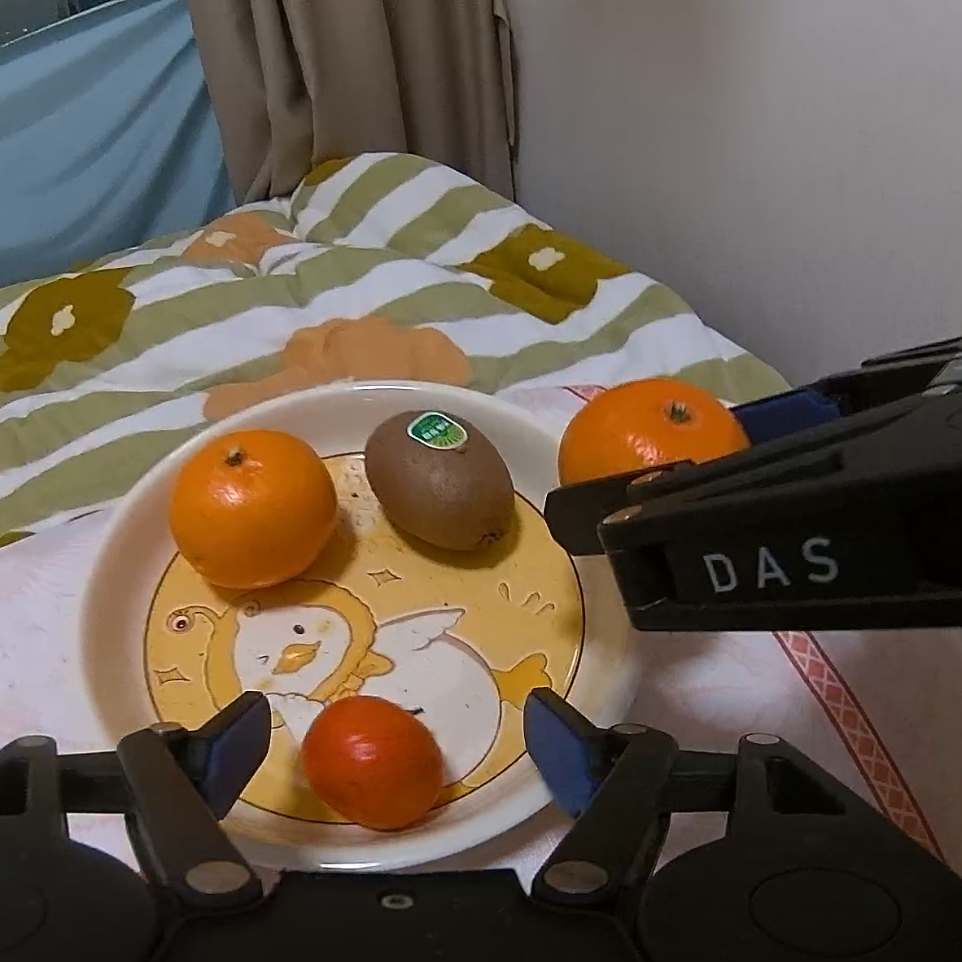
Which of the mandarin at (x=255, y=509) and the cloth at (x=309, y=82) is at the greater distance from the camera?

The cloth

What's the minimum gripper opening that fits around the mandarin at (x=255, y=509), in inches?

Approx. 2.3in

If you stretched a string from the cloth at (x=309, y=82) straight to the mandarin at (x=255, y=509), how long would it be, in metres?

Approx. 1.047m

